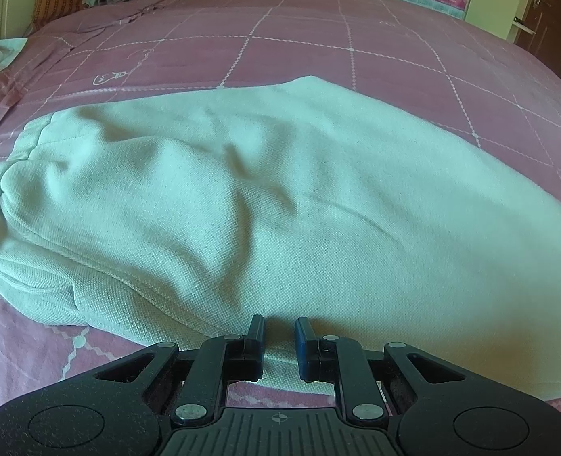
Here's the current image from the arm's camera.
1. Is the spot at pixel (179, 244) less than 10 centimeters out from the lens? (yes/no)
no
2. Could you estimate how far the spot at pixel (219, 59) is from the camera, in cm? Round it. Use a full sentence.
From the lens, the spot at pixel (219, 59) is about 35 centimeters away.
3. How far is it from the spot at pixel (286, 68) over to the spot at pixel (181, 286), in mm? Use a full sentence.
A string stretched from the spot at pixel (286, 68) to the spot at pixel (181, 286) would measure 298 millimeters.
